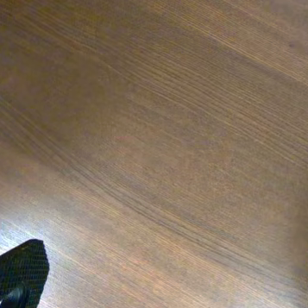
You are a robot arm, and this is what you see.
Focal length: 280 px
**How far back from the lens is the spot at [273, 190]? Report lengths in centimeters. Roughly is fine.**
37 centimeters.

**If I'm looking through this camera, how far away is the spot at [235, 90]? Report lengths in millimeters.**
389 millimeters.

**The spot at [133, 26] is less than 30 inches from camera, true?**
Yep.

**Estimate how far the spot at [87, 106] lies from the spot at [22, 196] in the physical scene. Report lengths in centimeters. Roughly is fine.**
17 centimeters.

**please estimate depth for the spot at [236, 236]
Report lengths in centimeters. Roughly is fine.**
38 centimeters.

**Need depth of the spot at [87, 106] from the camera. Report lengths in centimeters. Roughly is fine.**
43 centimeters.

